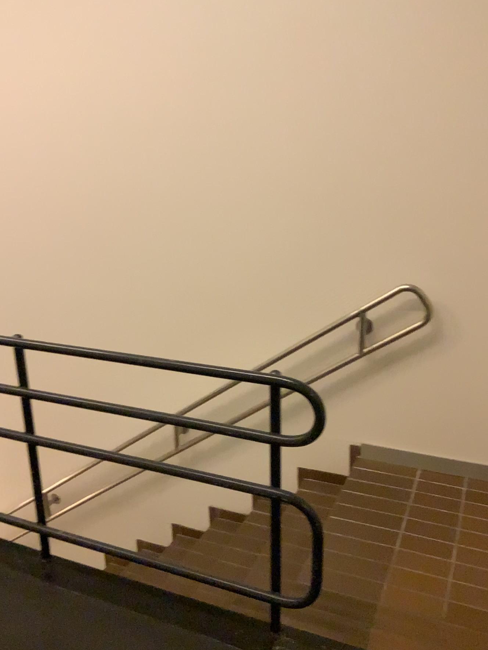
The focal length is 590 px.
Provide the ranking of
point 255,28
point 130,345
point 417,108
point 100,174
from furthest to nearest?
point 130,345 > point 100,174 > point 255,28 > point 417,108

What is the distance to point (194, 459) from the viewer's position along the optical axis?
3257mm

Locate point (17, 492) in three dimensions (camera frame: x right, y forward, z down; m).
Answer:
(-1.56, 4.04, 1.16)

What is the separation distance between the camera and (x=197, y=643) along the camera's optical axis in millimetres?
1829

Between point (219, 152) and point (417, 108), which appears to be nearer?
point (417, 108)

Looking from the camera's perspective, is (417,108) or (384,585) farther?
(417,108)

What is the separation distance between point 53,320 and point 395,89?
2297 mm

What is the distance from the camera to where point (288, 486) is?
3059 millimetres

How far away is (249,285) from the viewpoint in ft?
9.62

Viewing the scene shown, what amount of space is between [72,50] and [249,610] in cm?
269

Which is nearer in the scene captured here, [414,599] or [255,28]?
[414,599]

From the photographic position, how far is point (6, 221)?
346 centimetres

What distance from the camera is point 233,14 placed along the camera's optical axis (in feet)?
8.45

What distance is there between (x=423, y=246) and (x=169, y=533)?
2335mm

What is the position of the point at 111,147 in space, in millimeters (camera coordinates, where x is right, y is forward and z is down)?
(-681, 3020, -913)

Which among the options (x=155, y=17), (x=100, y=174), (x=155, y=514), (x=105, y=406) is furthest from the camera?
(x=155, y=514)

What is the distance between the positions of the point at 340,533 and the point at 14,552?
1287mm

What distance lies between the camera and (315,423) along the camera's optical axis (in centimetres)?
209

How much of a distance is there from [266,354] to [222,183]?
877 millimetres

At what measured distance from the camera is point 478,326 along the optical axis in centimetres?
251

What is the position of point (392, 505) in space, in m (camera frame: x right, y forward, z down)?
(0.64, 2.51, 0.77)

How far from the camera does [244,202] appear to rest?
9.22 ft

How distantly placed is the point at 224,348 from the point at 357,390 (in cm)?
72
